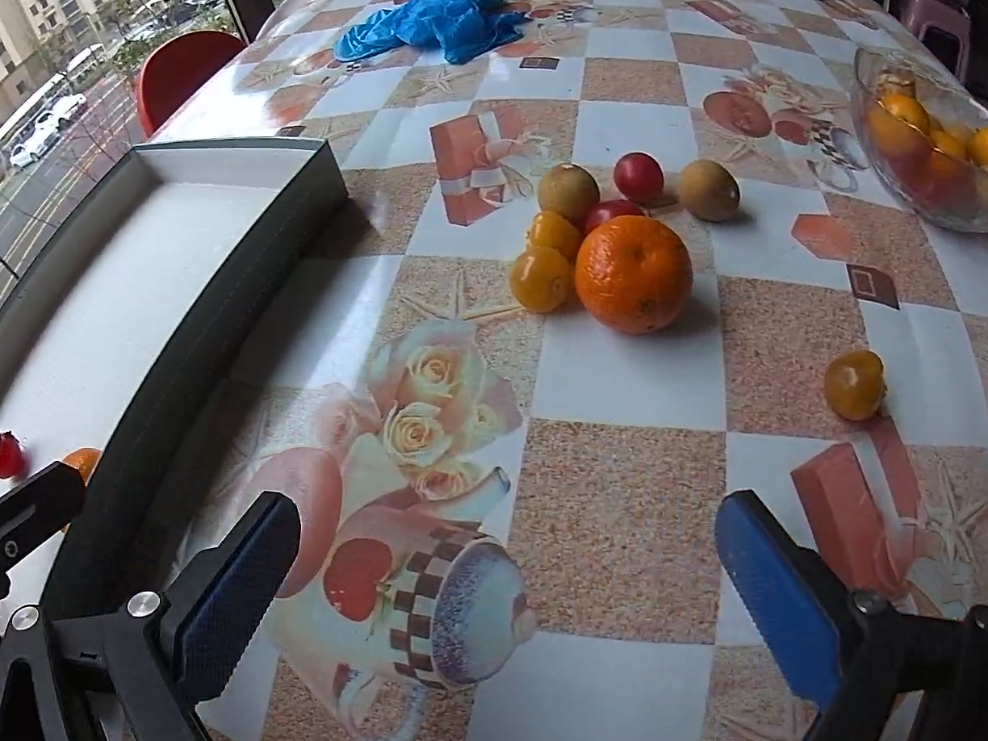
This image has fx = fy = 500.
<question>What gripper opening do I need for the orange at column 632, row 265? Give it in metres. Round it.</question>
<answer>0.04</answer>
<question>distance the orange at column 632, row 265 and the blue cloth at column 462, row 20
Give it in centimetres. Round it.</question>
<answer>27</answer>
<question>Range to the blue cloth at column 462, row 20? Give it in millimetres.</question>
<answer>302</answer>
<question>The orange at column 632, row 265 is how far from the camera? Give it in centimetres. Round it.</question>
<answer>15</answer>
